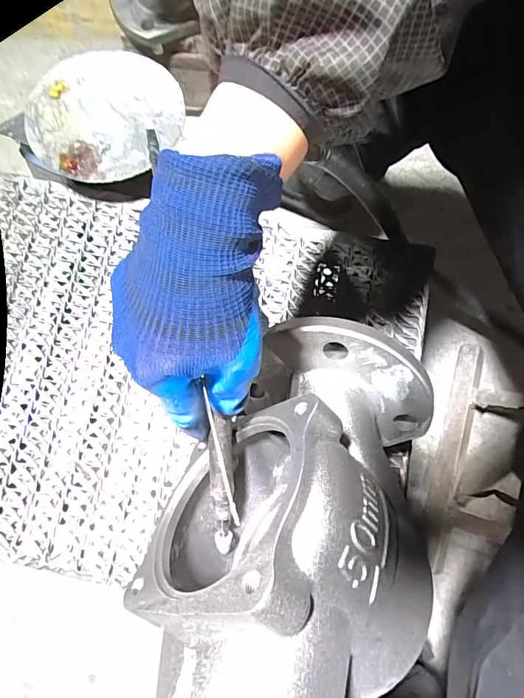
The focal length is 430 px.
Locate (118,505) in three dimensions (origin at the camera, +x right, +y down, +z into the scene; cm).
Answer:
(-13.6, 14.8, 40.2)

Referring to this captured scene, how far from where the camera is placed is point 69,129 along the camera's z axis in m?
0.441

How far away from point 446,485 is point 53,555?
482mm

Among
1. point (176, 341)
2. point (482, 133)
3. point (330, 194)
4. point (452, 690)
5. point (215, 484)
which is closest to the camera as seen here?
point (176, 341)

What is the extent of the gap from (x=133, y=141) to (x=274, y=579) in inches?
16.87

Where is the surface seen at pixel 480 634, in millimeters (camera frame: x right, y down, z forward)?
(146, 191, 285)

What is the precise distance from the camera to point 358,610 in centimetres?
20.4

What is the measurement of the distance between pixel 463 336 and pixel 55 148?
596mm

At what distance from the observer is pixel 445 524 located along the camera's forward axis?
0.556 metres

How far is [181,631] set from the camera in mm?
209

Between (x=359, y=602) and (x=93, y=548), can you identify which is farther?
(x=93, y=548)

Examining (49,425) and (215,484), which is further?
(49,425)

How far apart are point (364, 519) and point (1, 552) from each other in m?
0.350

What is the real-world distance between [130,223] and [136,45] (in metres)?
0.307

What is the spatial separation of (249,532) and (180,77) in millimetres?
635

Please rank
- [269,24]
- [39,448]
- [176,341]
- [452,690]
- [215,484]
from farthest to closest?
[39,448] → [452,690] → [215,484] → [176,341] → [269,24]

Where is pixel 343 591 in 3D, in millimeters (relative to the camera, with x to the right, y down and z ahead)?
(38, 113, 198)

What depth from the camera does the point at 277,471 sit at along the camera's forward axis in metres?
0.321

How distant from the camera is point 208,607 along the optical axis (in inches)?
7.38

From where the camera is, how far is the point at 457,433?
0.595m

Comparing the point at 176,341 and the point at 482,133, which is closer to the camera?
the point at 176,341

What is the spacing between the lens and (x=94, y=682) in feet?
1.737

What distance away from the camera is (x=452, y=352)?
0.647 meters
